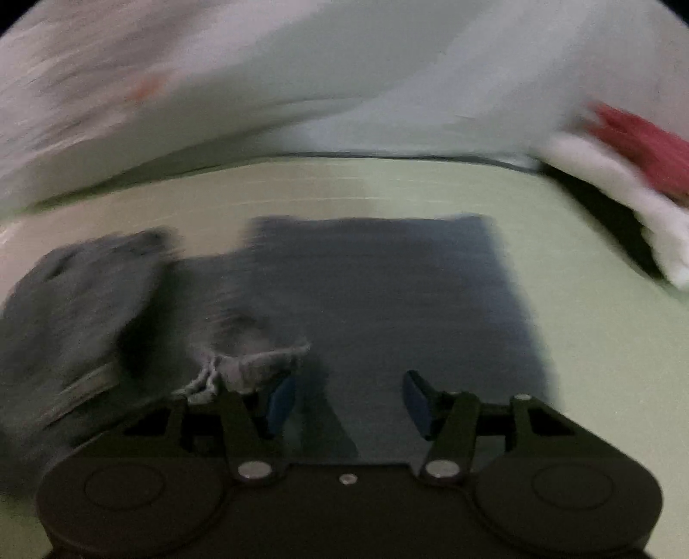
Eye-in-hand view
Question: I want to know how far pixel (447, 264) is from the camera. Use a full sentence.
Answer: Looking through the camera, pixel (447, 264) is about 10.0 inches away.

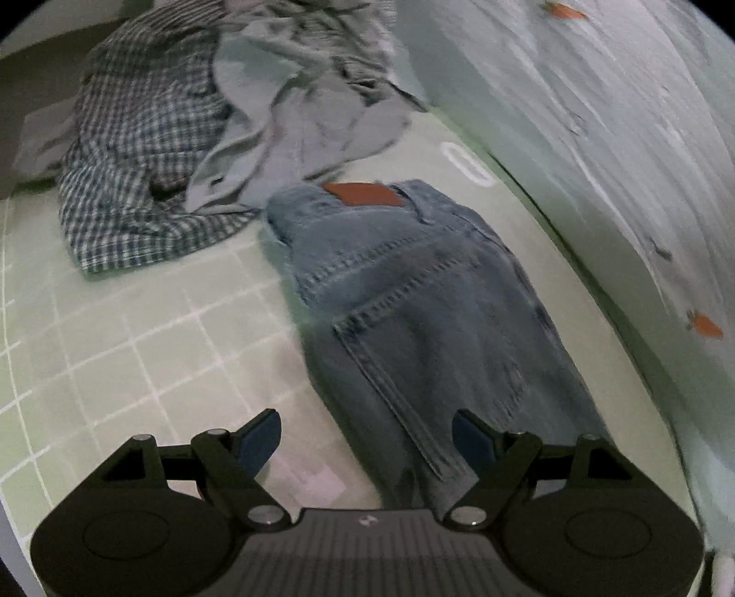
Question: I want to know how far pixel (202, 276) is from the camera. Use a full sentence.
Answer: Looking through the camera, pixel (202, 276) is about 8.7 inches away.

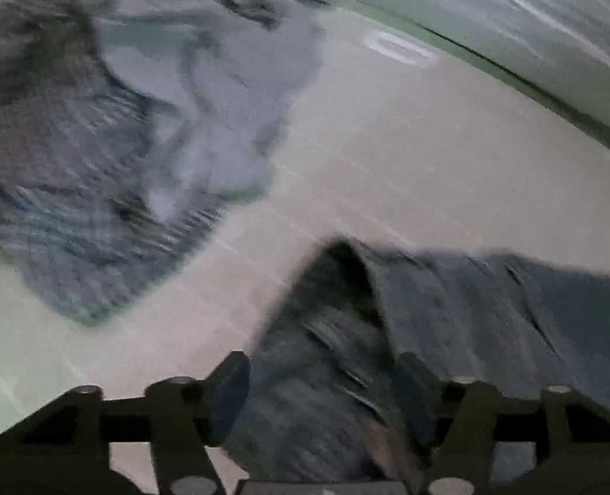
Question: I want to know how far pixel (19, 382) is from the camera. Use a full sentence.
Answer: Looking through the camera, pixel (19, 382) is about 9.3 inches away.

